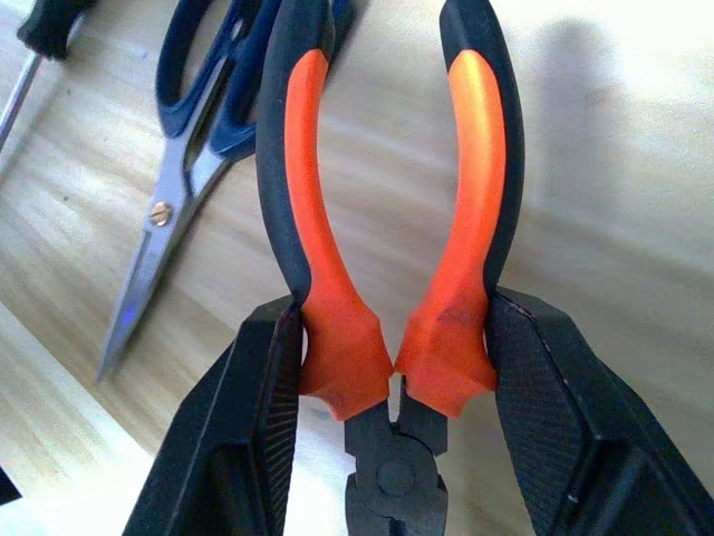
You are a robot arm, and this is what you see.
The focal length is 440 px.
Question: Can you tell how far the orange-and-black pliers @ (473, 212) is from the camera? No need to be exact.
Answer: 0.09 meters.

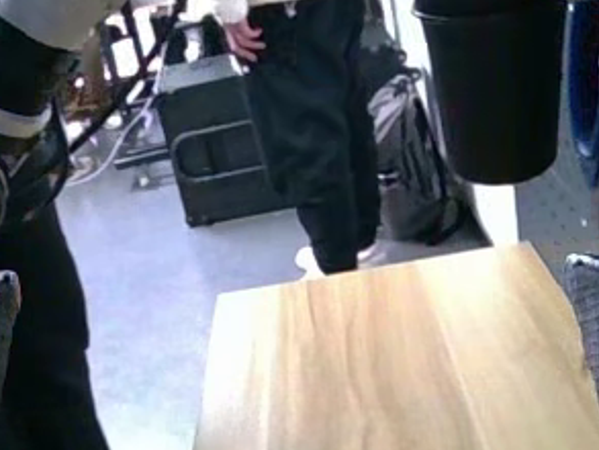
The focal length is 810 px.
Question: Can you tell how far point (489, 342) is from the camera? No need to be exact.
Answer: 0.61 meters.

